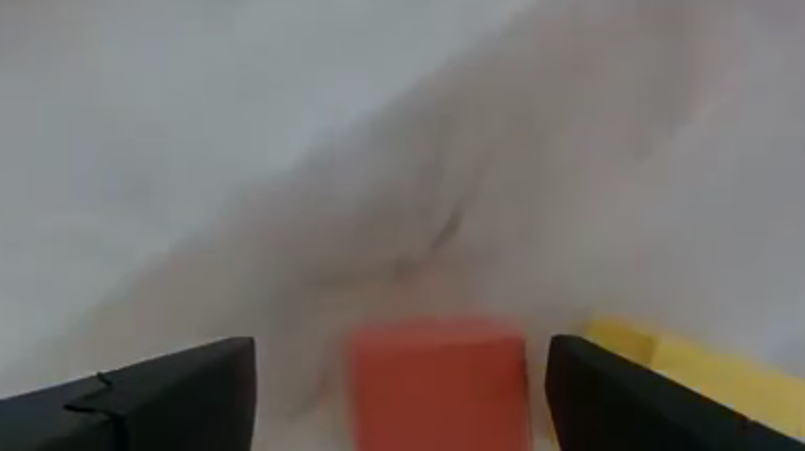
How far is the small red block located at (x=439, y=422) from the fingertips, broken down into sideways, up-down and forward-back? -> 0.6 centimetres right / 0.9 centimetres down / 0.2 centimetres back
